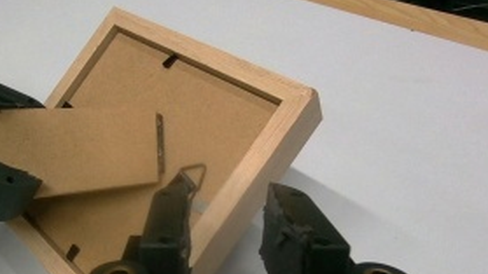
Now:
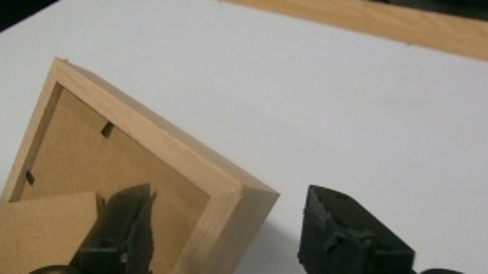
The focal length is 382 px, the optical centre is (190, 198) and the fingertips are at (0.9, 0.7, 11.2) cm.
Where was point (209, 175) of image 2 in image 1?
[280, 84]
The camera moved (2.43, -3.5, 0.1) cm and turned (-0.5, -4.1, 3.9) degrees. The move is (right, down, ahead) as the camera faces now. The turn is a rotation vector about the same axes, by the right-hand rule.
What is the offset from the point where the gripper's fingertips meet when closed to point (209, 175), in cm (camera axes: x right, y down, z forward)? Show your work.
In image 1: (280, 84)
Lens distortion: small
Corrected for the turn = (280, 84) rotated by (0.5, 4.1, -3.9) degrees = (301, 71)
Shift in y = 71 - 175 = -104 px
Pixels from centre = 71 - 198 = -127 px
Depth = (focal length × move down - pixels from centre × move ahead) / shift = (382 × (-3.5) - (-127) × 0.1) / (-104) = (-1337 - (-12.7)) / (-104) = -1324.3 / (-104) = 12.7 cm
Right of the camera = (x - centre x) × depth / focal length = (209 - 190) × 12.7 / 382 = 0.6 cm
Down from the camera = (y - centre y) × depth / focal length = (175 - 198) × 12.7 / 382 = -0.8 cm
Offset = (right, down, depth) - fingertips = (0.6, -0.8, 12.7) - (0.9, 0.7, 11.2) = (-0.3, -1.5, 1.5) cm
Between the fingers? no
